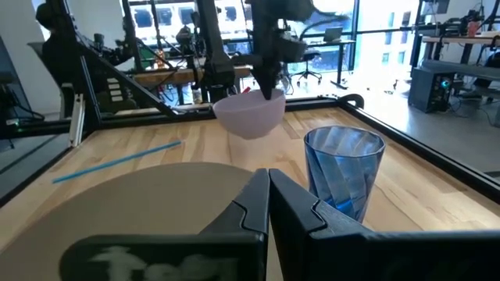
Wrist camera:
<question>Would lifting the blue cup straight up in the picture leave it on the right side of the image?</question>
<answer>Yes.</answer>
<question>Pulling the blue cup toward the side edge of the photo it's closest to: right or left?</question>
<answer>Right.</answer>
